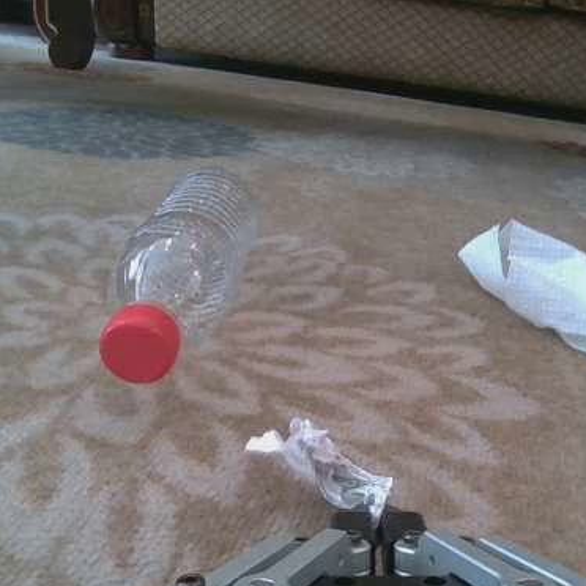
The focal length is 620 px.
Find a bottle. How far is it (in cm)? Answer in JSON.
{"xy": [174, 282], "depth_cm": 29.6}
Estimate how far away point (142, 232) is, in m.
0.323
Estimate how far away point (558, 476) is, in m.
0.267
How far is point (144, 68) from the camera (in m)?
1.672
